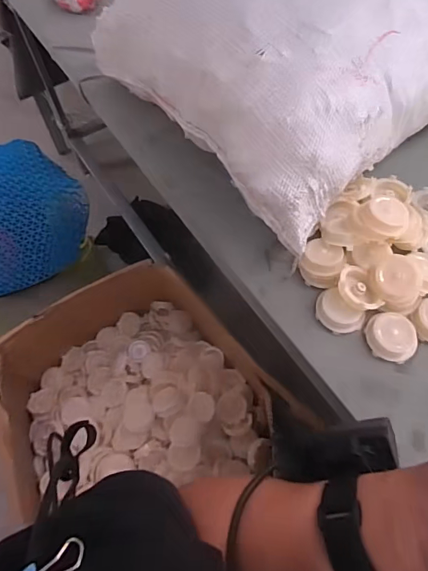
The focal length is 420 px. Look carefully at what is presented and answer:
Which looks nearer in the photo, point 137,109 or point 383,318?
point 383,318

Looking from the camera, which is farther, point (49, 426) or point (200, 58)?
point (49, 426)

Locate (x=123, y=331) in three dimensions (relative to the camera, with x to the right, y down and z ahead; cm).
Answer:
(-21.0, 10.3, 105.3)

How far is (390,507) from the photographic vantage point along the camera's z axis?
0.257 metres

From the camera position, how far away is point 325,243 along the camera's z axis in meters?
0.518

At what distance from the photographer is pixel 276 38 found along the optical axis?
16.80 inches

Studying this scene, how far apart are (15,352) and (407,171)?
80.7 centimetres

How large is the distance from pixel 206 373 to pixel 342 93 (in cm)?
64.6

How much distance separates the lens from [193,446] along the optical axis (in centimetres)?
83.3

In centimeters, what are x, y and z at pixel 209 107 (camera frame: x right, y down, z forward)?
(-0.5, -21.2, 47.8)

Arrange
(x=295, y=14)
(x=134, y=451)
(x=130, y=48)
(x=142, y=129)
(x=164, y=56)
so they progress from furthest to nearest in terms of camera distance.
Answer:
(x=134, y=451) > (x=142, y=129) > (x=130, y=48) > (x=164, y=56) > (x=295, y=14)

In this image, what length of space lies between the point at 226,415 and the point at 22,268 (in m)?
0.492

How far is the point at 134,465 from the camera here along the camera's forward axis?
2.816 ft

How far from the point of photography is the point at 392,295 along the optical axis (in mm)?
483

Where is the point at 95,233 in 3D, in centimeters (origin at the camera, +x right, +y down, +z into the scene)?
(-34.0, -15.8, 124.8)

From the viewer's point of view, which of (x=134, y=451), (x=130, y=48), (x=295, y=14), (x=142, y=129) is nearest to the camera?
(x=295, y=14)

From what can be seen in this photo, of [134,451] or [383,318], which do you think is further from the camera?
[134,451]

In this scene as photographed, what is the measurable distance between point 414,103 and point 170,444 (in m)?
0.721

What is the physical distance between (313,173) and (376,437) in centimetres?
27.5

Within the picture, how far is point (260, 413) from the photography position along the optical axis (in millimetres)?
877

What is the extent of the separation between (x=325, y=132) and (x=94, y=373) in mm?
760

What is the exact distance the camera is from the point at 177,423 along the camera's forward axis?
86.3 cm

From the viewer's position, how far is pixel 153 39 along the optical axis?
508mm
